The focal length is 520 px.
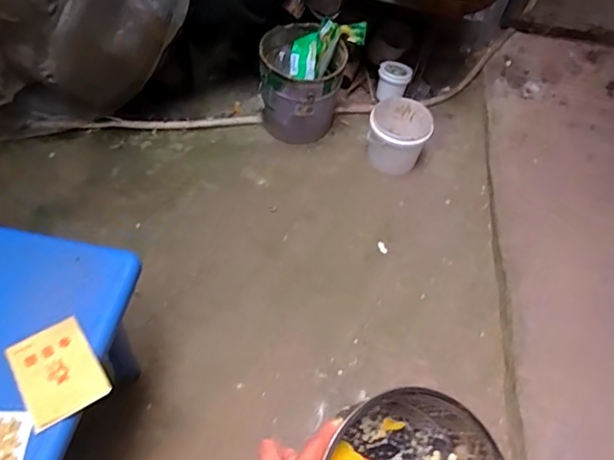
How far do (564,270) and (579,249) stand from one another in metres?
0.10

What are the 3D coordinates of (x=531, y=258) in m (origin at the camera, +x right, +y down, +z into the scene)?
(0.683, 0.086, 1.593)

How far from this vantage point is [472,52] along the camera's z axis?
206.3 cm

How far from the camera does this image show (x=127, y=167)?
1705 millimetres

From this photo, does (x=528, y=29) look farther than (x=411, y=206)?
Yes

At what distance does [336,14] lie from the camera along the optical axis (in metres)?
1.73

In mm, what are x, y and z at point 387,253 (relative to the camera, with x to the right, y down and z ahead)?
(249, 72, 1604)

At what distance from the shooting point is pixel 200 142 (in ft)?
5.85

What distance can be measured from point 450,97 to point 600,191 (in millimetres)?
618

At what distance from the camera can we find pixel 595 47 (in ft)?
6.88

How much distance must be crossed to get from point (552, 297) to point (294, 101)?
964mm

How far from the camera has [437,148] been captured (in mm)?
1853

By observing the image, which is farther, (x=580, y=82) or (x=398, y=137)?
(x=580, y=82)

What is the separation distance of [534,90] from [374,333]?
116.5 centimetres

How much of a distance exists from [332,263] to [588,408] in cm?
76.3

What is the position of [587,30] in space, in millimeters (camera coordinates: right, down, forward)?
(1162, -826, 2176)

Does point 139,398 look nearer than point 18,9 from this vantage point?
Yes

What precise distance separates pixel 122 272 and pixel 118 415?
0.48m

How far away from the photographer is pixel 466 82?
78.50 inches

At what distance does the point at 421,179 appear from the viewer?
5.770 ft

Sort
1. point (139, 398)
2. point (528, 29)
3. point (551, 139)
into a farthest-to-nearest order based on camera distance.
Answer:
1. point (528, 29)
2. point (551, 139)
3. point (139, 398)

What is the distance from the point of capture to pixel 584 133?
1.87m

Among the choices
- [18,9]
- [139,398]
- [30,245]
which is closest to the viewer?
[30,245]
